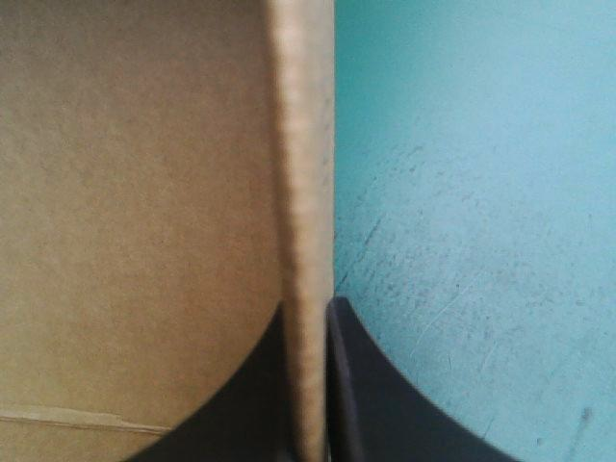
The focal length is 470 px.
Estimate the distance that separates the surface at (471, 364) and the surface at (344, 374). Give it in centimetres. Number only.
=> 30.8
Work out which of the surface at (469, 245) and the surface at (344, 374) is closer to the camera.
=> surface at (344, 374)
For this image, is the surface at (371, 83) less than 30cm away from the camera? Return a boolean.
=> False
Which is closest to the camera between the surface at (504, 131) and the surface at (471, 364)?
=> surface at (471, 364)
